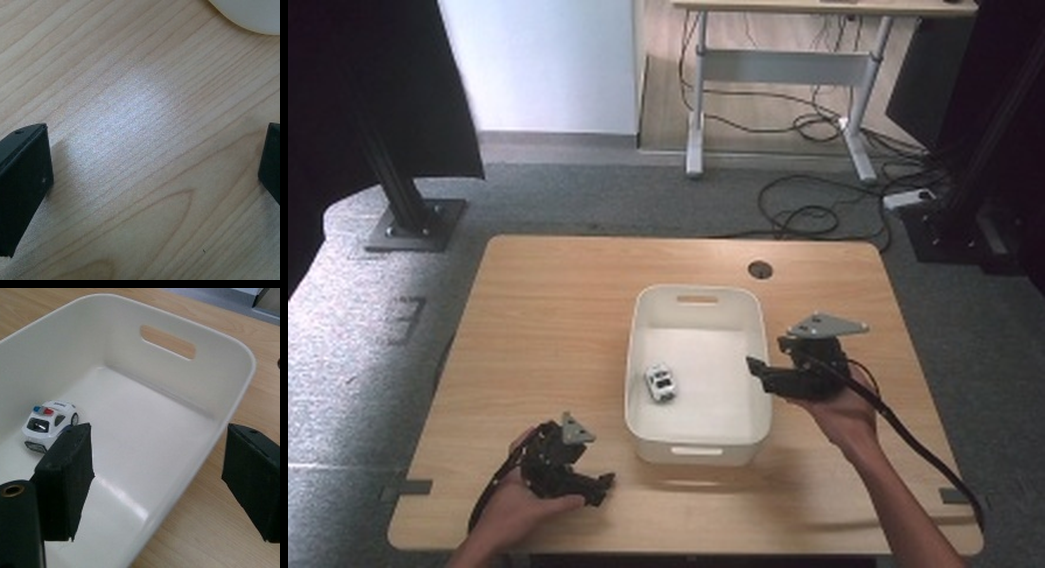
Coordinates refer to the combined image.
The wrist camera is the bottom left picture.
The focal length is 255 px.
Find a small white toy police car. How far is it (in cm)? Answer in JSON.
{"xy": [50, 425], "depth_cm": 24.5}
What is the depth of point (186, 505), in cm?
23.2
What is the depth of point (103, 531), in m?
0.219
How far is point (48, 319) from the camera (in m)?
0.255
